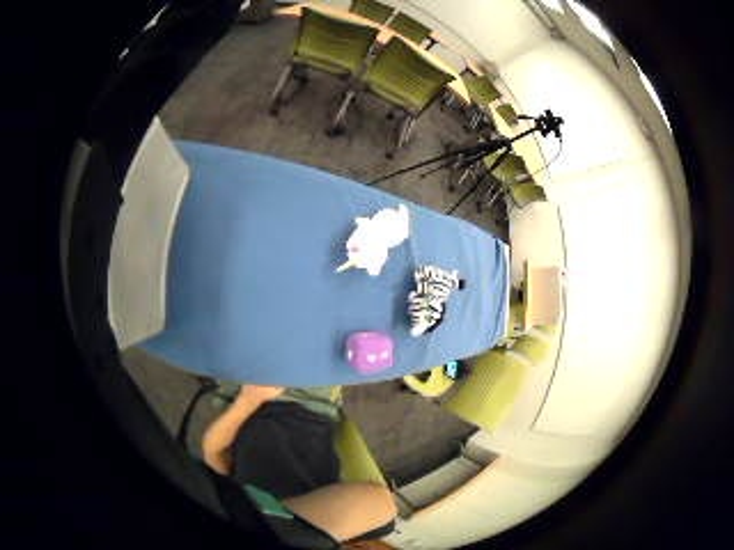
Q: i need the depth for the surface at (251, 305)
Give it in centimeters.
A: 27.0cm
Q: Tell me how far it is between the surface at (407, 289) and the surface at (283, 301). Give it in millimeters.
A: 283mm
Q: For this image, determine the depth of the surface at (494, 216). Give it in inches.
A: 78.4in
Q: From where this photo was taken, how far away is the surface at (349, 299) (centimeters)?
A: 36.0cm
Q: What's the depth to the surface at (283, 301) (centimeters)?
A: 29.9cm
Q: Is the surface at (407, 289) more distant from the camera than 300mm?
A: yes
